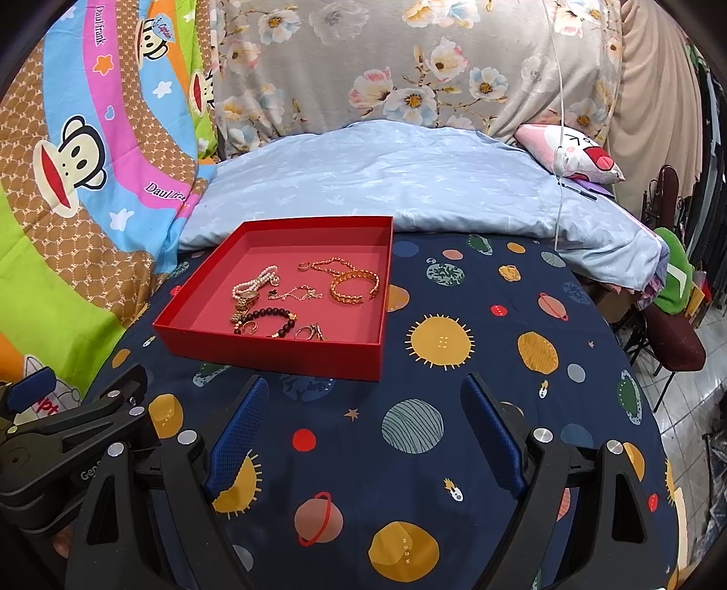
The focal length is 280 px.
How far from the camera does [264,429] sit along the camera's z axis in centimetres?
20.9

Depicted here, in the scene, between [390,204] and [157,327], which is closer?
[157,327]

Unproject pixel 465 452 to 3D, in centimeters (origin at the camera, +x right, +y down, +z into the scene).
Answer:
(7.7, 11.3, 18.7)

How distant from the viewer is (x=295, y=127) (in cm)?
98.7

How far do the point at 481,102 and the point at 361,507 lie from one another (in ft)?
4.219

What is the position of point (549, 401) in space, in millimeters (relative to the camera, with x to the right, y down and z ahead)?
(169, 89, 209)

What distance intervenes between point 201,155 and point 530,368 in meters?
1.050

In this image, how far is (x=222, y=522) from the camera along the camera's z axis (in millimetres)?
144

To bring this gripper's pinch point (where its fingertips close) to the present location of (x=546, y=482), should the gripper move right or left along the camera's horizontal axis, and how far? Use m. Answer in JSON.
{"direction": "right", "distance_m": 0.045}

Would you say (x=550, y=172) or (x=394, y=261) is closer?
(x=394, y=261)

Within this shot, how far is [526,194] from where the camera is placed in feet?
1.753

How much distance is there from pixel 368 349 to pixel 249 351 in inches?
4.25

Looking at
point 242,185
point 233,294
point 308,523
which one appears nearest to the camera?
point 308,523

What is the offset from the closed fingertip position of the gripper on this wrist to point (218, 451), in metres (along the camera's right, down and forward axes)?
(-0.043, 0.005, -0.065)

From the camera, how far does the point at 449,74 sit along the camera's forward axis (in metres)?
0.781

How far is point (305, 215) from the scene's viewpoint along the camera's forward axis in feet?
1.450

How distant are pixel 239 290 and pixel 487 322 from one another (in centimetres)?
30.6

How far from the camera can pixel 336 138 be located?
93.2 centimetres

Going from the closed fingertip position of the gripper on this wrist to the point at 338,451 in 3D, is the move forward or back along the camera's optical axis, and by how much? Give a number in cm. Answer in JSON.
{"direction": "forward", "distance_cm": 6.6}

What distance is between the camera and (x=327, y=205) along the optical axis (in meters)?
0.466

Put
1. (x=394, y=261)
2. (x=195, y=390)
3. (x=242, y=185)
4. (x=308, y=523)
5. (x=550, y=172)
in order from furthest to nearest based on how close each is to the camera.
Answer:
(x=550, y=172) > (x=242, y=185) > (x=394, y=261) > (x=195, y=390) > (x=308, y=523)

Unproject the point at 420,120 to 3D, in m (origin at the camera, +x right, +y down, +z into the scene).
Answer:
(0.229, -0.765, 0.970)

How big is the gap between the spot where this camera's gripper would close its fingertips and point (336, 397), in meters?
0.113

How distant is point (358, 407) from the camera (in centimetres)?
22.3

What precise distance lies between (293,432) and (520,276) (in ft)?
1.139

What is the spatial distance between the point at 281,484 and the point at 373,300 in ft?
0.711

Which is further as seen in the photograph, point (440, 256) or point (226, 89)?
point (226, 89)
